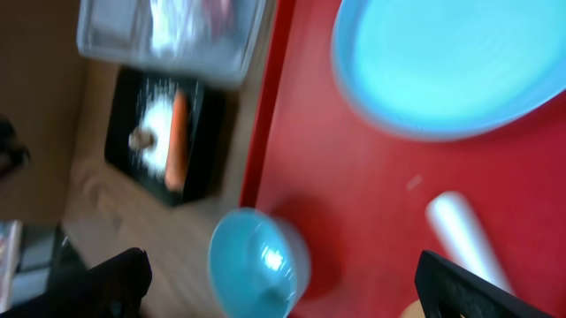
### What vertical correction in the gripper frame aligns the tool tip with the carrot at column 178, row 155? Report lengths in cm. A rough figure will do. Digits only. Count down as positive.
9

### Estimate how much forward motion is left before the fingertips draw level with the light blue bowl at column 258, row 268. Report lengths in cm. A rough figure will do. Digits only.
18

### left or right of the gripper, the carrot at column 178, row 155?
left

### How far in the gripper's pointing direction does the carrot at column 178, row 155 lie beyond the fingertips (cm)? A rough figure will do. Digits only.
30

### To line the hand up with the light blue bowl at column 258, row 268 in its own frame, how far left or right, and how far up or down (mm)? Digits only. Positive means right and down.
-26, 187

